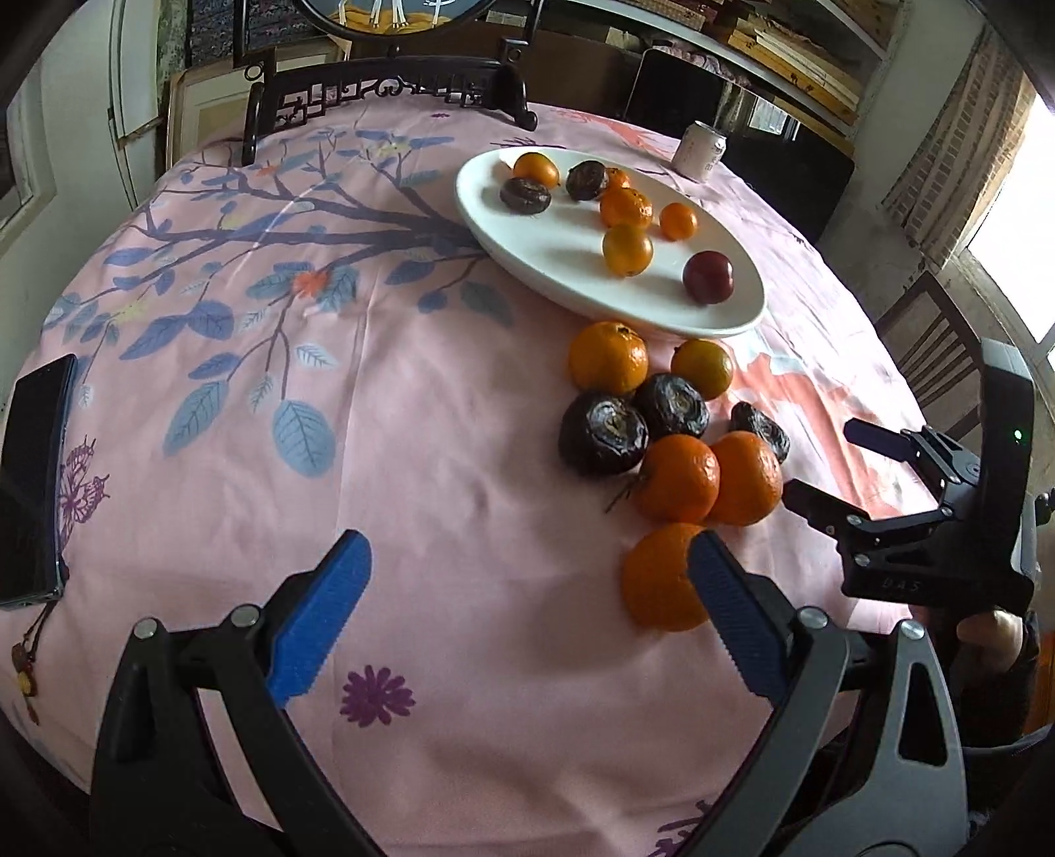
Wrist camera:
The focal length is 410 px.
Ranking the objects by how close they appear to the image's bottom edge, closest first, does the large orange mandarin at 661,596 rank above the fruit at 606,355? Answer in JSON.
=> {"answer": "yes"}
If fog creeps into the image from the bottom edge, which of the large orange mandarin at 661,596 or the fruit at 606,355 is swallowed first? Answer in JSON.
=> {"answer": "the large orange mandarin"}
